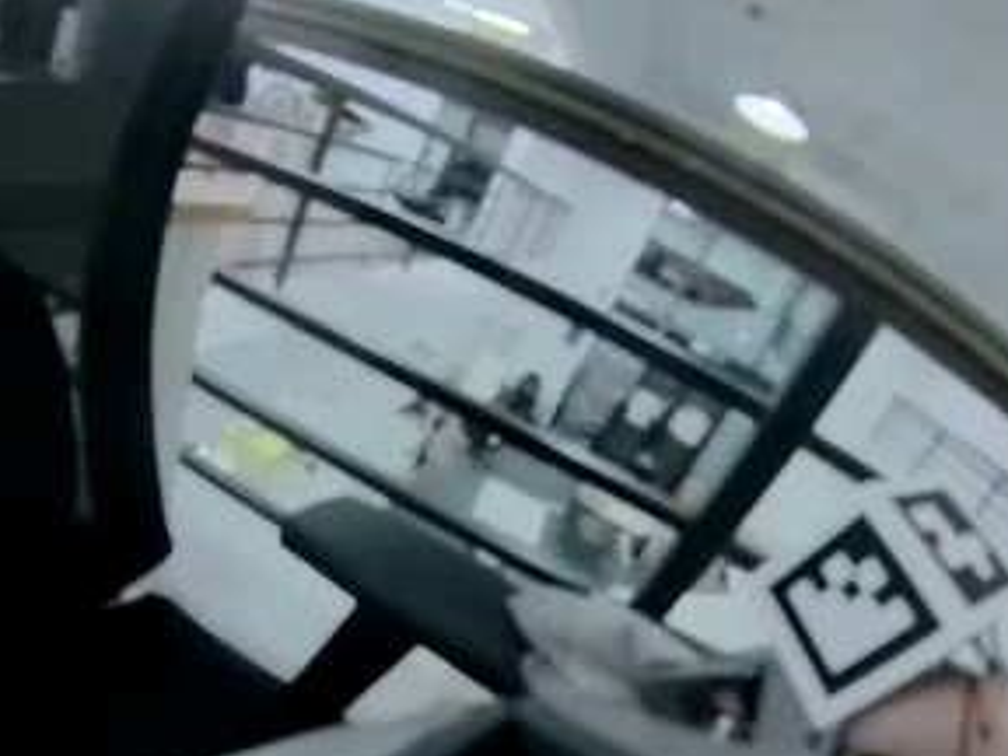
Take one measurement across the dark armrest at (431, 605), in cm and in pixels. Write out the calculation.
True size ≈ 17.9 cm
Edges: (287, 519), (521, 660)
Size in the image = √((521 - 287)² + (660 - 519)²) = 273 px
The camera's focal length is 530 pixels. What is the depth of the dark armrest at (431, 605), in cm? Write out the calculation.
Distance from the camera = focal length × true size / size in the image = 530 × 17.9 / 273 = 34.8 cm
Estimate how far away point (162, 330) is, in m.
0.529
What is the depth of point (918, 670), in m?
0.141
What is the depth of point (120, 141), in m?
0.261
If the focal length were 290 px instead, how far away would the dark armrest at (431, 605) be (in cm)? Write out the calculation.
Distance from the camera = focal length × true size / size in the image = 290 × 17.9 / 273 = 19.0 cm
